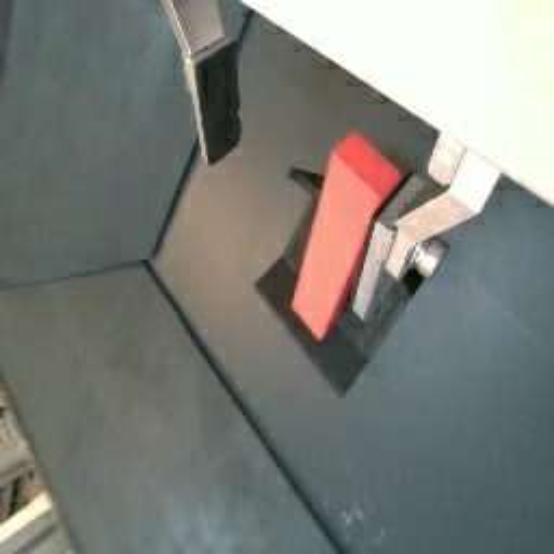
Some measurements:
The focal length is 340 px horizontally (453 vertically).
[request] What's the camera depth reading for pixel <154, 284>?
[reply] roughly 467 millimeters
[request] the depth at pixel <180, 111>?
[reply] roughly 390 millimeters
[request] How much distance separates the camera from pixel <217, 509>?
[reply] roughly 372 millimeters
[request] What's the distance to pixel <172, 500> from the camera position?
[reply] roughly 374 millimeters
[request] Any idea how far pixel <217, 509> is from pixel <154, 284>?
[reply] roughly 232 millimeters
